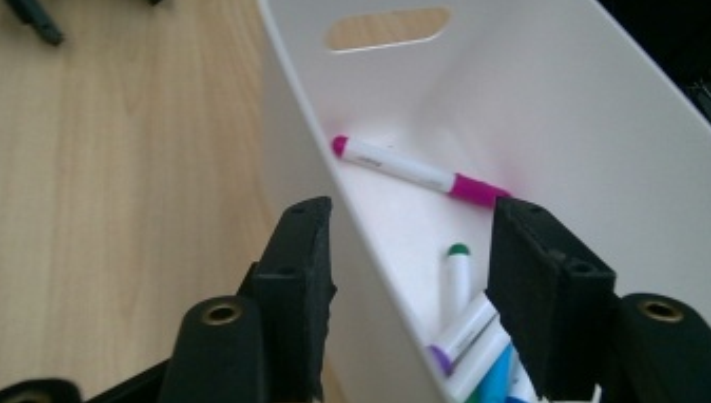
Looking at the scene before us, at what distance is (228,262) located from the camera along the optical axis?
0.918 feet

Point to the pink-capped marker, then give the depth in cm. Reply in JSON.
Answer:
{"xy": [406, 169], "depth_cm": 32.4}

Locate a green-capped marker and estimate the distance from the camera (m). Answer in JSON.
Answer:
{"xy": [458, 273], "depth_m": 0.291}

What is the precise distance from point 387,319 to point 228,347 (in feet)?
0.294

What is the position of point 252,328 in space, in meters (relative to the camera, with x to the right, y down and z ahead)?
(-0.015, 0.018, 0.065)

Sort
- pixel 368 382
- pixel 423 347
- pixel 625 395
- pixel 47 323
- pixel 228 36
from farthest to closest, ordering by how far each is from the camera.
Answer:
1. pixel 228 36
2. pixel 47 323
3. pixel 368 382
4. pixel 423 347
5. pixel 625 395

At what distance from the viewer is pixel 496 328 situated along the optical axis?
263mm

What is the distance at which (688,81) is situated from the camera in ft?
5.321

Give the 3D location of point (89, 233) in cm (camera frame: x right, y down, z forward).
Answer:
(-15.4, 1.8, 27.0)

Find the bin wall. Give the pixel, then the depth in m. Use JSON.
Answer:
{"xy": [579, 83], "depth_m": 0.263}

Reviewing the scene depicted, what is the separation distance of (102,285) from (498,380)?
22.6 cm

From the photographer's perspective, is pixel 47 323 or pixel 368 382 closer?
pixel 368 382

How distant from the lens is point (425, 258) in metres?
0.306

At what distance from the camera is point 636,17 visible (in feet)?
4.708

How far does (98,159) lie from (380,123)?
0.622 ft

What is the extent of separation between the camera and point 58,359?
9.28 inches

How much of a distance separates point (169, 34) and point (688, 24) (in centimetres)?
159.1

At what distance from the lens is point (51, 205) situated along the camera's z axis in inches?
10.76

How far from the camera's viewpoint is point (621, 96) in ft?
0.795

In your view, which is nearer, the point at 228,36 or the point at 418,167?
the point at 418,167
